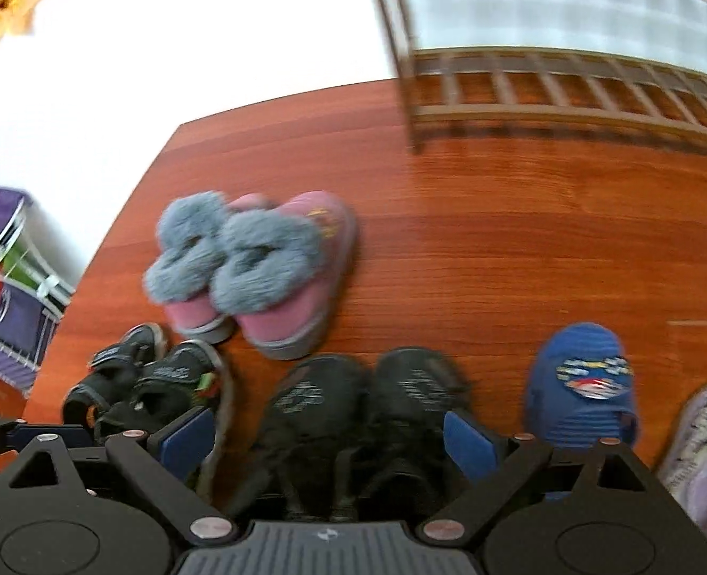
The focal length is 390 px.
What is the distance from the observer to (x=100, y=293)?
480 millimetres

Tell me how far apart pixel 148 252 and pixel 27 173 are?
86.5 centimetres

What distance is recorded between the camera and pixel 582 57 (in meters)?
0.479

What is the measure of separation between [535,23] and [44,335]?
1.760 m

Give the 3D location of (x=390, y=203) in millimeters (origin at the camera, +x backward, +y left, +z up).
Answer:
(-437, -41, 94)

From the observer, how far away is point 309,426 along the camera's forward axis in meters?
0.264

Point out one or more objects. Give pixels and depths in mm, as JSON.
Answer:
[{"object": "single blue slipper", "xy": [581, 387], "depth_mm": 225}, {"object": "slatted wooden shoe rack", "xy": [581, 88], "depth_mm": 507}]

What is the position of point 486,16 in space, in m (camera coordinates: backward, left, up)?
(-0.492, -0.215, 0.429)

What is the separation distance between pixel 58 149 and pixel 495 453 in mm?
1172

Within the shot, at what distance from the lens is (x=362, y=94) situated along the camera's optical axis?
1.988ft

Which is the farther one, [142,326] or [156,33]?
[156,33]

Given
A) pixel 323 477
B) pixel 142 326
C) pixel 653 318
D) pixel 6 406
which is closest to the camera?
pixel 323 477

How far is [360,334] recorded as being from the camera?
0.348 meters

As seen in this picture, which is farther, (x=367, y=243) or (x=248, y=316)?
(x=367, y=243)

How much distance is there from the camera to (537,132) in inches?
18.03

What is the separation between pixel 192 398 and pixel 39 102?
3.095 ft

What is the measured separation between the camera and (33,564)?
0.103 ft

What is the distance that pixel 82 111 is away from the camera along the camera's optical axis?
27.96 inches
